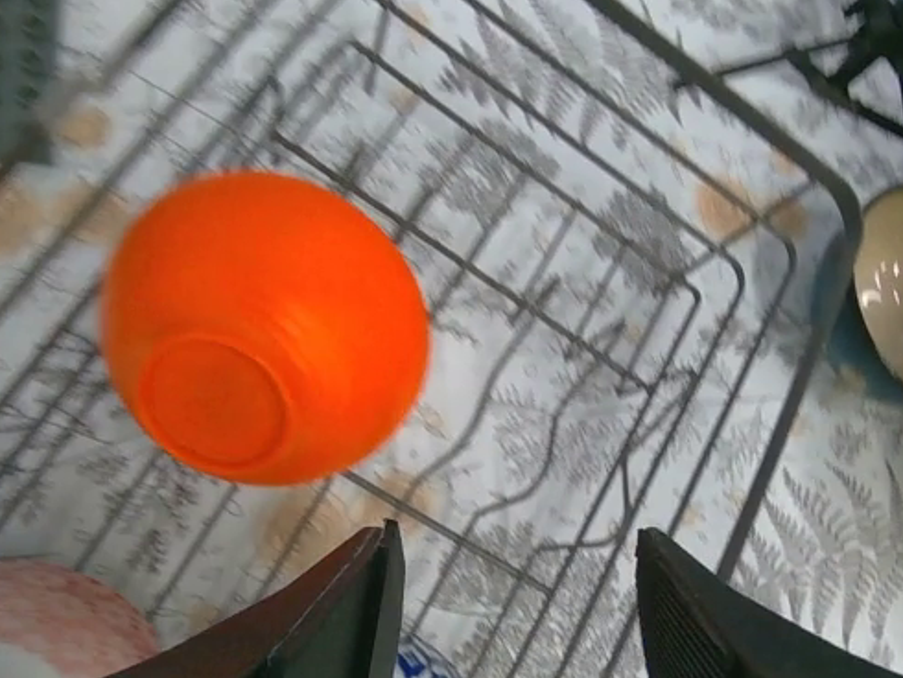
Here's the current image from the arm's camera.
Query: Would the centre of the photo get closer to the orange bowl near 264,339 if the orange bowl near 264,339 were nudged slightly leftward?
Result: no
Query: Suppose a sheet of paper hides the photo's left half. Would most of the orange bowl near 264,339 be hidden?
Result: yes
